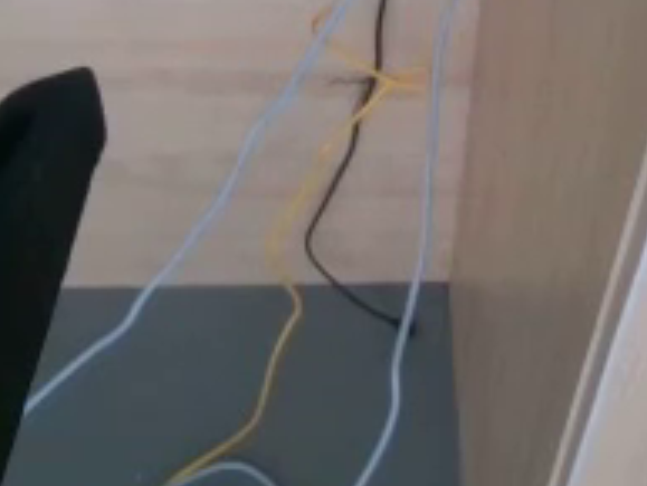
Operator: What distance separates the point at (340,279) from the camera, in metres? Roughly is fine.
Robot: 1.30 metres
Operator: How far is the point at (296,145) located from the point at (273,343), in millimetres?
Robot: 235 millimetres
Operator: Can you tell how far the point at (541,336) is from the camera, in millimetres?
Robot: 669 millimetres
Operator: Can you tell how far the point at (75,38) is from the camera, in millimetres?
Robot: 1034 millimetres
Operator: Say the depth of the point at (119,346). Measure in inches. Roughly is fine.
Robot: 49 inches
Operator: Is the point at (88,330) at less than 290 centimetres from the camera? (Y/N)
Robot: Y
